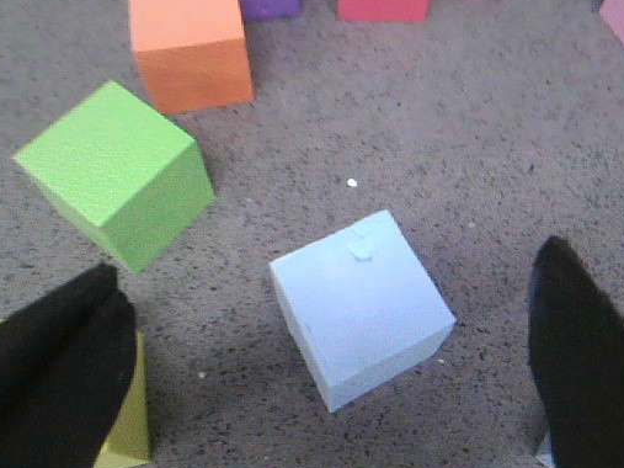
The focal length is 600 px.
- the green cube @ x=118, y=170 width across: 8.2 cm
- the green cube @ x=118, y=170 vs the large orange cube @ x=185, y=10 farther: the large orange cube
